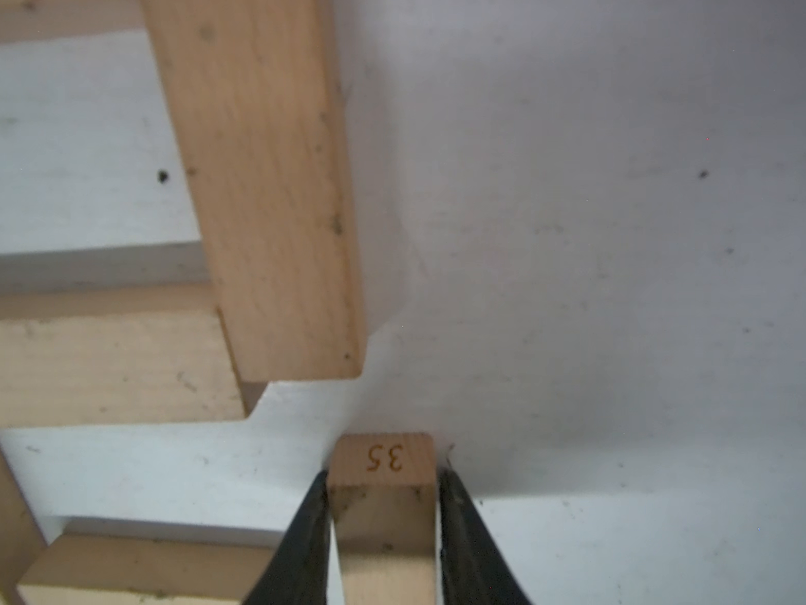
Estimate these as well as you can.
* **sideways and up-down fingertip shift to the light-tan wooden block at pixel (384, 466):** Right 0.000 m, up 0.019 m
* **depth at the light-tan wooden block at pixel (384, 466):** 0.080 m
